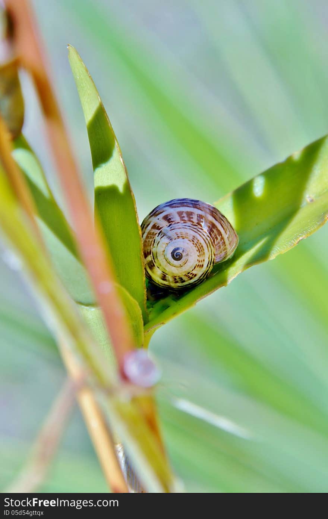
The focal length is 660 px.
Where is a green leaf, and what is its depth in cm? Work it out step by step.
Pixel: (112, 189)
Edges: (72, 47), (145, 319)
Apparent span = √((145 − 72)² + (319 − 47)²) = 282 px
True span ≈ 3.9 cm
Distance = focal length × true span / apparent span = 660 × 3.9 / 282 = 9.1 cm
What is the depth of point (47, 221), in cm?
8.0
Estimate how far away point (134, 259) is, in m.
0.091
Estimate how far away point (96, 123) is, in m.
0.091
